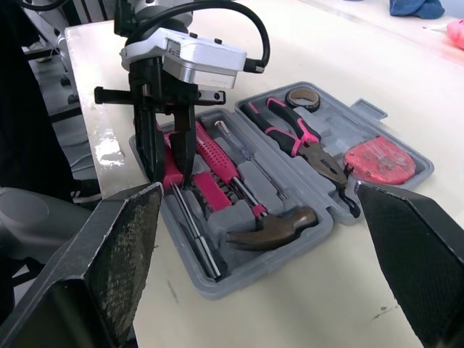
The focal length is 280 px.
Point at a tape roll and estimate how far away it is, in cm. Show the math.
Location: (302, 98)
Edge pixels: (287, 94), (320, 102)
Apparent size = √((320 - 287)² + (102 - 94)²) = 34 px
Real size ≈ 4.2 cm
Depth = focal length · real size / apparent size = 280 · 4.2 / 34 = 34.6 cm
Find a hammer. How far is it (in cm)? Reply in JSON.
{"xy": [271, 229], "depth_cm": 22.2}
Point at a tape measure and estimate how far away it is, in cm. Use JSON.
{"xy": [378, 162], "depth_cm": 26.8}
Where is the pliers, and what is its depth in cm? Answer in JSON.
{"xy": [297, 138], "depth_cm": 29.0}
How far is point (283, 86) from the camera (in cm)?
36.4
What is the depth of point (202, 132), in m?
0.31
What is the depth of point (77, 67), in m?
0.48
